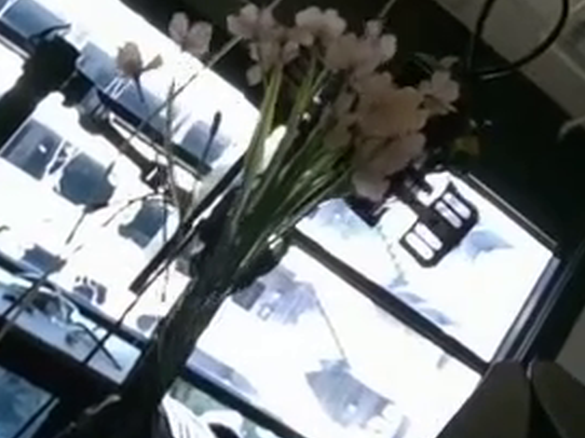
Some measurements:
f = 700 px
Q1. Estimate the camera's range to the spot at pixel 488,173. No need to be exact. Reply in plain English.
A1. Around 3.4 metres.

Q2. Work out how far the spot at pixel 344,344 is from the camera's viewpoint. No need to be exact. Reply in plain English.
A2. Somewhere near 3.6 metres.

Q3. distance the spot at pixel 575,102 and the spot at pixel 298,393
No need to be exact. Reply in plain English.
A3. Straight line: 2.0 metres.

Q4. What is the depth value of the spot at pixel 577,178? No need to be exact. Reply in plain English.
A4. About 3.4 metres.

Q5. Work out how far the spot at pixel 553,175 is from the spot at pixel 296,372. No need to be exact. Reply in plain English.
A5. That's roughly 1.6 metres.

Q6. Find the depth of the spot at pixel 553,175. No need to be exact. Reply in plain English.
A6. Approximately 3.4 metres.

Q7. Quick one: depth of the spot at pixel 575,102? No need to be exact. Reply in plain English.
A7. It's 3.3 metres away.

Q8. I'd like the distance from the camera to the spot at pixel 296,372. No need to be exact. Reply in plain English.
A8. Looks like 3.6 metres.

